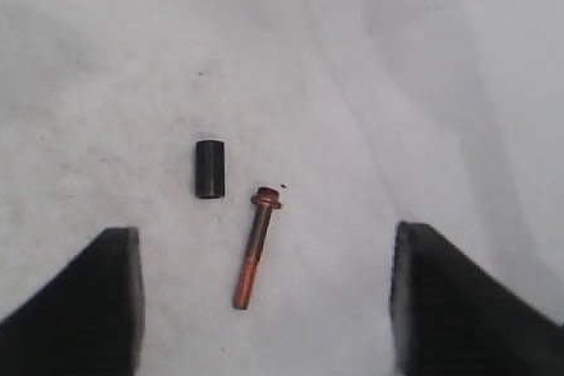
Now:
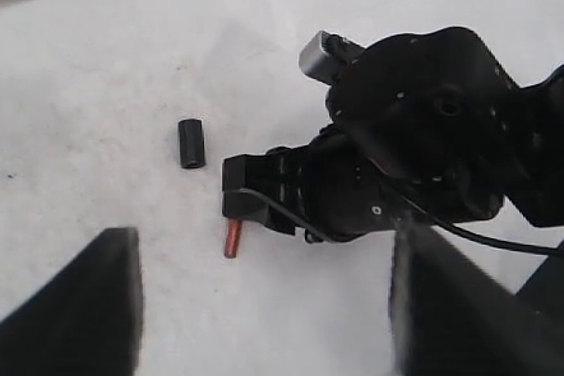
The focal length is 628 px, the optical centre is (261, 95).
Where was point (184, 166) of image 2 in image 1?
[198, 196]
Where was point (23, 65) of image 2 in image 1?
[17, 59]
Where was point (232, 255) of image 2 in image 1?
[245, 305]
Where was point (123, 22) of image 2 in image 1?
[141, 12]
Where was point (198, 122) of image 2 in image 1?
[220, 145]
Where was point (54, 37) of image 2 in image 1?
[57, 26]
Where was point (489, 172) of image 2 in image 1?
moved
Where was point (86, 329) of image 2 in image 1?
on the gripper
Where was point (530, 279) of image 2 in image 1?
hidden
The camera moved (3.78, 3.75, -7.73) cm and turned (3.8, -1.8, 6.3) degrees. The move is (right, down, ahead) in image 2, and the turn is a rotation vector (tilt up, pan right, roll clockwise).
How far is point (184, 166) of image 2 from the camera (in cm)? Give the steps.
In image 1: (198, 196)
Lens distortion: small
With the camera's turn undone = (198, 196) rotated by (-3.8, 1.8, -6.3) degrees = (231, 244)
Shift in y = 244 - 166 = 78 px
Pixels from centre = 244 - 95 = 149 px
Depth = (focal length × move down - pixels from centre × move ahead) / shift = (628 × 3.75 - 149 × (-7.73)) / 78 = (2355 - (-1151.77)) / 78 = 3506.77 / 78 = 45.0 cm
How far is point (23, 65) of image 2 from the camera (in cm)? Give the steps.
In image 1: (17, 59)
Lens distortion: small
With the camera's turn undone = (17, 59) rotated by (-3.8, 1.8, -6.3) degrees = (39, 126)
Shift in y = 126 - 65 = 61 px
Pixels from centre = 126 - 95 = 31 px
Depth = (focal length × move down - pixels from centre × move ahead) / shift = (628 × 3.75 - 31 × (-7.73)) / 61 = (2355 - (-239.63)) / 61 = 2594.63 / 61 = 42.5 cm
